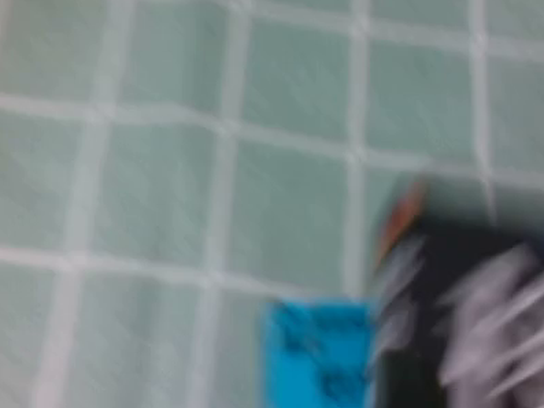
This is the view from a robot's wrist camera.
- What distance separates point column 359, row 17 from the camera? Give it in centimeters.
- ~27.6 cm.
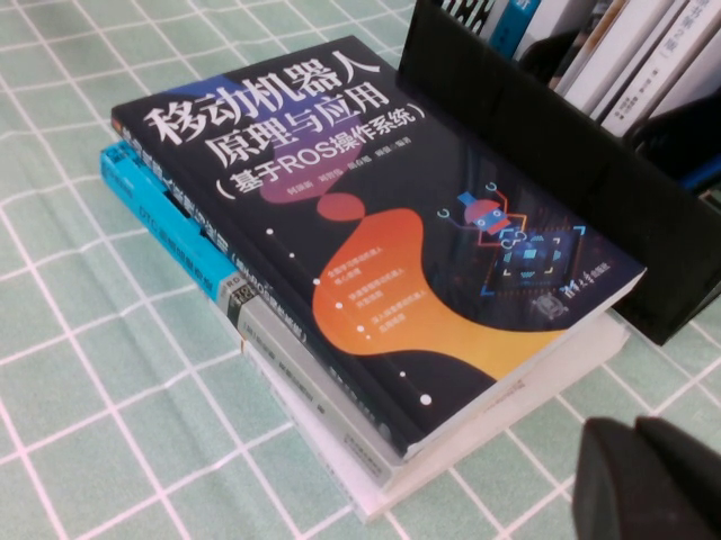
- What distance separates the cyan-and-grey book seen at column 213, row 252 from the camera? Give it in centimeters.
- ~31.2 cm.
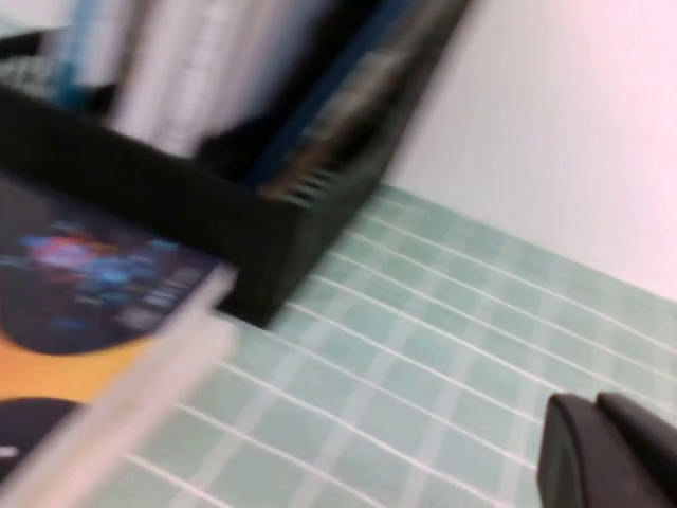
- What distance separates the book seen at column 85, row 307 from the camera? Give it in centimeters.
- ~28.2 cm.
